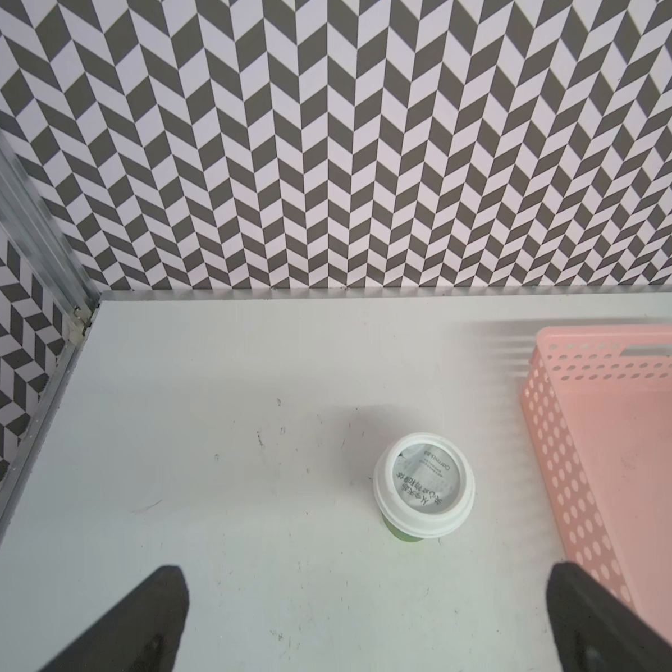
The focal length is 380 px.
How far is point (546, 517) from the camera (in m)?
0.335
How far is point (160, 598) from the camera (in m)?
0.082
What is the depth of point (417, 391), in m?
0.409
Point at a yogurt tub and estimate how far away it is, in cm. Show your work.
Position in the image: (423, 479)
Endpoints: (377, 504), (469, 467)
Span in the image = sqrt((469 - 377)**2 + (504 - 467)**2) = 99 px
True span ~ 7.1 cm
Depth = focal length * true span / span in the image = 380 * 7.1 / 99 = 27.3 cm
